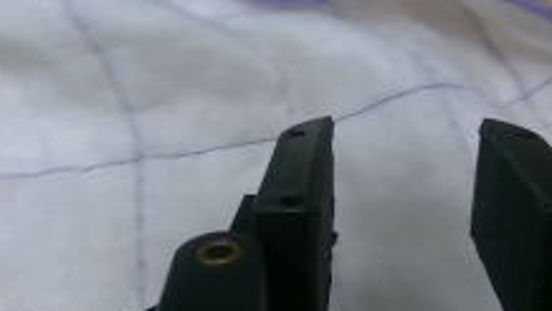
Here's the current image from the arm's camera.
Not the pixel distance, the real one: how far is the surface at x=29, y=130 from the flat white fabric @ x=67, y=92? 0.015 m
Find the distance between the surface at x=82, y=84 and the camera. 0.170 m
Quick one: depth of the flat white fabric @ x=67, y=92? 0.170 m
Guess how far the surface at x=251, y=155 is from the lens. 0.157 m
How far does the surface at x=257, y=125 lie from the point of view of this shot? 0.164 m
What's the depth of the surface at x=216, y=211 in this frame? 0.149 m
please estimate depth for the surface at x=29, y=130 0.166 m
